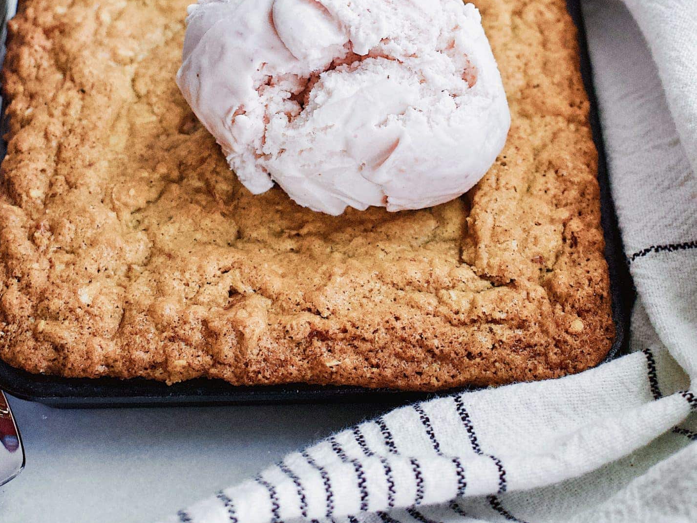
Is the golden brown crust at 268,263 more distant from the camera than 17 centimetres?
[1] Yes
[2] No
1
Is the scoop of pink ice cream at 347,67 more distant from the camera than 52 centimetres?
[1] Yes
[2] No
2
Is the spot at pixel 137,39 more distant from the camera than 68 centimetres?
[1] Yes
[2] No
2
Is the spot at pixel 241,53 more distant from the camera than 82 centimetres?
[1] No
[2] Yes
1
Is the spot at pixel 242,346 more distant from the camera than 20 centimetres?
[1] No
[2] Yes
2
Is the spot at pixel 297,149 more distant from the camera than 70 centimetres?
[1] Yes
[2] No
2
